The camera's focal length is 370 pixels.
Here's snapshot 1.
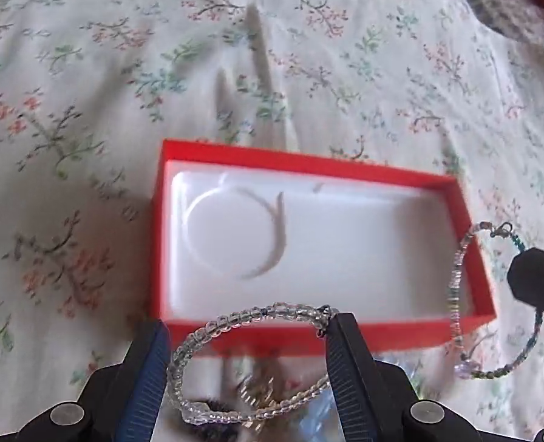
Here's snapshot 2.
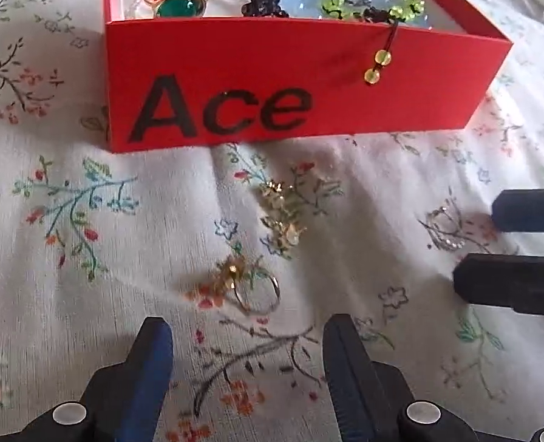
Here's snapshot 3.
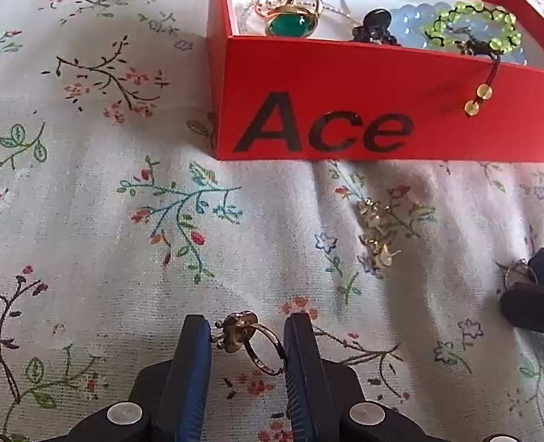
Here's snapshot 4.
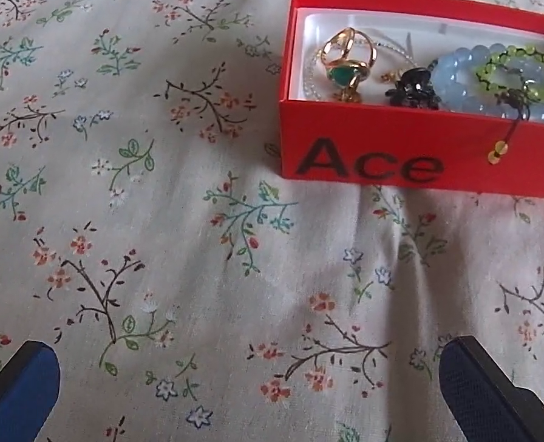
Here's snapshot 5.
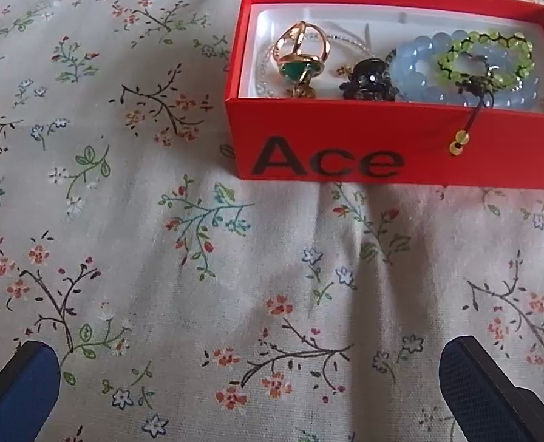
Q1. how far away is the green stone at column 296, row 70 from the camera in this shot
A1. 7.9 inches

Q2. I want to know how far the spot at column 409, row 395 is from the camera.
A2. 6.4 inches

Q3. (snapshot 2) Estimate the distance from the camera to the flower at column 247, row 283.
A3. 5.7 inches

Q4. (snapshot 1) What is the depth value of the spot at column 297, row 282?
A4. 8.8 inches

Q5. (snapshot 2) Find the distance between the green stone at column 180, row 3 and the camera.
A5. 6.2 inches

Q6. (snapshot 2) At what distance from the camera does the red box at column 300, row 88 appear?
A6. 6.6 inches

